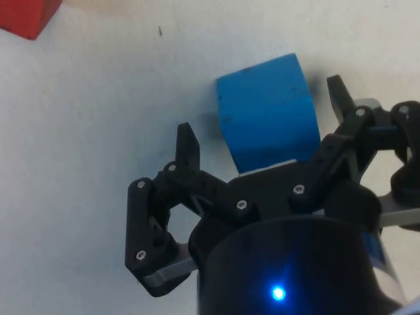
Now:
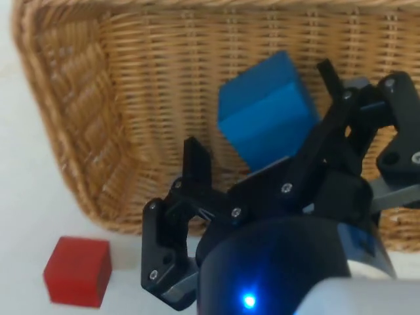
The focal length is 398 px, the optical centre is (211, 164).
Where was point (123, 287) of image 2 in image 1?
[70, 58]
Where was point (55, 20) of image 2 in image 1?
out of view
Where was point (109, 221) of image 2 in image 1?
out of view
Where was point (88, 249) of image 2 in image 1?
out of view
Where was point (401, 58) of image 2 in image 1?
out of view
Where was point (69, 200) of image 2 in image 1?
out of view
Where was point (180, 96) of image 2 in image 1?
out of view
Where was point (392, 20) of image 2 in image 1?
out of view
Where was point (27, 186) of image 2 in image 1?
out of view
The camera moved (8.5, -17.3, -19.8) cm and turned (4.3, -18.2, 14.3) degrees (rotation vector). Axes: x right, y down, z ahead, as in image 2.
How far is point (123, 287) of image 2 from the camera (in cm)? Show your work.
Match in image 1: (70, 58)
Lens distortion: small
With the camera's turn undone = (70, 58) rotated by (-4.3, 18.2, -14.3) degrees = (186, 115)
Disparity in y = 115 - 287 = -172 px
Pixels from centre = 115 - 164 = -49 px
Depth = (focal length * move down - pixels from centre * move ahead) / disparity = (398 * (-17.3) - (-49) * (-19.8)) / (-172) = (-6885.4 - 970.2) / (-172) = -7855.6 / (-172) = 45.7 cm
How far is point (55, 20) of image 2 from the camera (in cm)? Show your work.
Match in image 1: out of view, so can't triangulate
Depth ~ 22.0 cm
